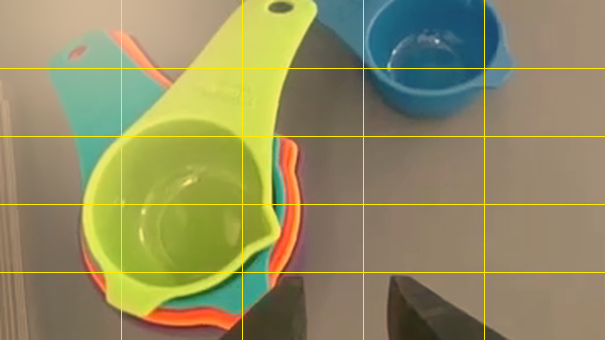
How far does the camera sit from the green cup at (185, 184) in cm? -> 20 cm.
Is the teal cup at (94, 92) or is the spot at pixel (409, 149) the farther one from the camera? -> The spot at pixel (409, 149).
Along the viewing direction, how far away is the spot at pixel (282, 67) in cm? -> 20 cm.
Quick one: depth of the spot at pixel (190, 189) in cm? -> 20 cm.
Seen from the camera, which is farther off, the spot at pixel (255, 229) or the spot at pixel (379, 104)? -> The spot at pixel (379, 104).
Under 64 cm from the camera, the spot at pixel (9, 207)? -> Yes.
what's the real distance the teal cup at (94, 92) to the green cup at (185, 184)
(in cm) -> 5 cm.
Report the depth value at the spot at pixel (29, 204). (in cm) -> 26 cm.
